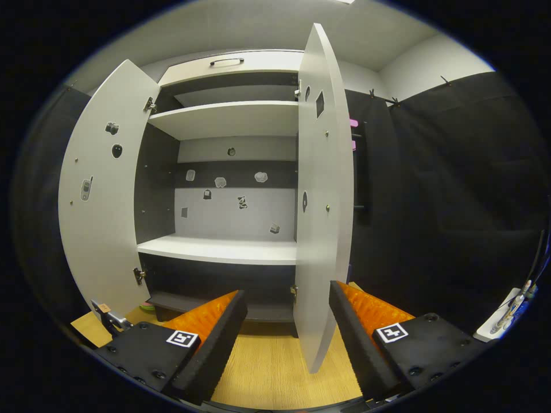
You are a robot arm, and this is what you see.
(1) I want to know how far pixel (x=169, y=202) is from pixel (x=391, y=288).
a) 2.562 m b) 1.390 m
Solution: b)
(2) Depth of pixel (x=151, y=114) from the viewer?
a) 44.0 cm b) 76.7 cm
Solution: a)
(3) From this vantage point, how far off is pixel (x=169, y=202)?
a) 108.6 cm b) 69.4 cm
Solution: b)
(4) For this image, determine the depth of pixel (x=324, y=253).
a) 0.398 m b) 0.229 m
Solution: b)
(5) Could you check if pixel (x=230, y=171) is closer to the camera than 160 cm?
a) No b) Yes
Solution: b)
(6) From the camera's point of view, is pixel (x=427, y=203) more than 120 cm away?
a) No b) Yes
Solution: a)
